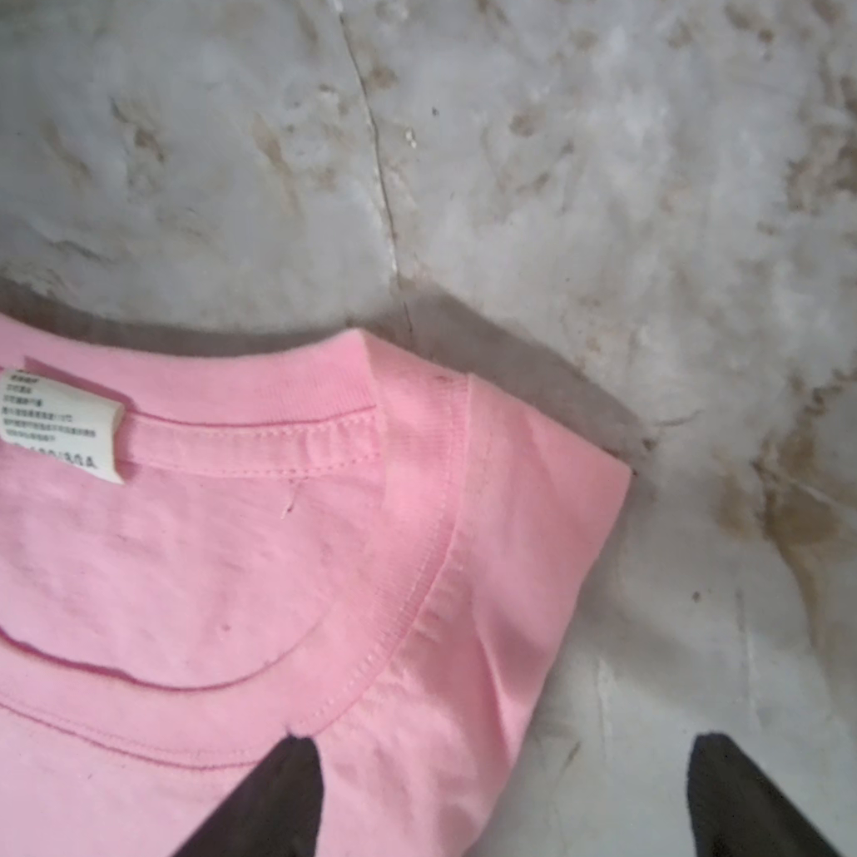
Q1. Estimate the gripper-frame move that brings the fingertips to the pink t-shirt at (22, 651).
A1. Left 0.13 metres, down 0.02 metres, forward 0.04 metres

